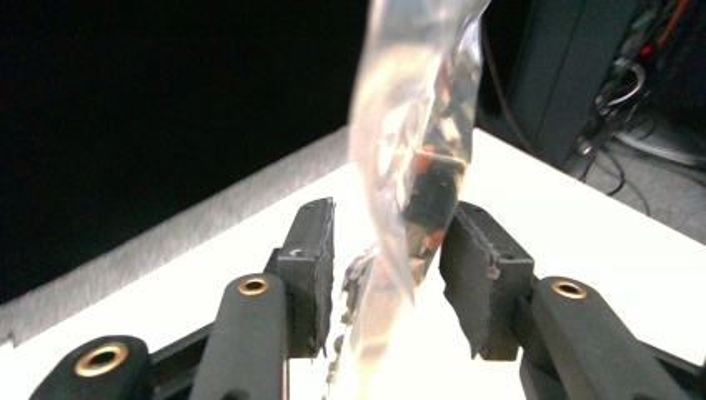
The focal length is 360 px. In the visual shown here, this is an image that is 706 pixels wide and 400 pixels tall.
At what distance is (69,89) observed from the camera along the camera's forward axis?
59.8 centimetres

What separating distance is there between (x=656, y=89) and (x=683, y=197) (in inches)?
16.76

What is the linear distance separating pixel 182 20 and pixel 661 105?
1634 mm

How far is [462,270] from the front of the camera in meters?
0.086

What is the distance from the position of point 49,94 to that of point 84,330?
48.9 cm

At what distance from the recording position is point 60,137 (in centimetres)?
62.1

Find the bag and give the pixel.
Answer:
[417, 142]

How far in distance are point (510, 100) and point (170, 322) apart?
1.234 meters

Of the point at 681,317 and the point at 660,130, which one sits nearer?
the point at 681,317

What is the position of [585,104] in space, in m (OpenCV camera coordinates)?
(0.687, -0.282, 1.060)

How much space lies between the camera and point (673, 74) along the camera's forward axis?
4.233 ft

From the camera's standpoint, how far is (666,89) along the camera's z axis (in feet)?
4.357

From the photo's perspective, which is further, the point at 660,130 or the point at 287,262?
the point at 660,130

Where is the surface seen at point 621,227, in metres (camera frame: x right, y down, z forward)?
(0.241, 0.025, 0.322)

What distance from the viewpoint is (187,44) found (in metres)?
0.679

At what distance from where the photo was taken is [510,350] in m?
0.077

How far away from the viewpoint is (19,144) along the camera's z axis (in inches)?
23.23

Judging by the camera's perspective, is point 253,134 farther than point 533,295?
Yes
